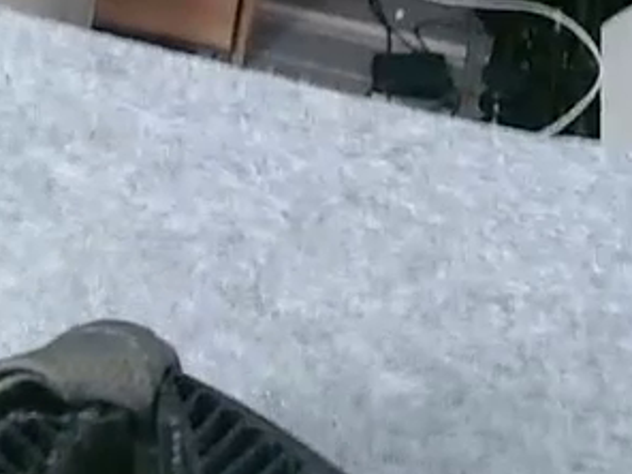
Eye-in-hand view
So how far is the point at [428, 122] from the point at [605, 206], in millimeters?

Approximately 62 mm.

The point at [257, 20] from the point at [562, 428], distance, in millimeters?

Approximately 1002 mm.

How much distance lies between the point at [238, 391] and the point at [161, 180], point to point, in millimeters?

Approximately 75 mm.

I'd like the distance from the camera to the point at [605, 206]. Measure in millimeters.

Approximately 327 mm.

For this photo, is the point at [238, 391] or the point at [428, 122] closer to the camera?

The point at [238, 391].

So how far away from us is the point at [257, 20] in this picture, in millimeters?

Approximately 1225 mm.

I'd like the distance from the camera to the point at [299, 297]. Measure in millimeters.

Approximately 297 mm.

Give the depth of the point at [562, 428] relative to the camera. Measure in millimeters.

Approximately 290 mm.

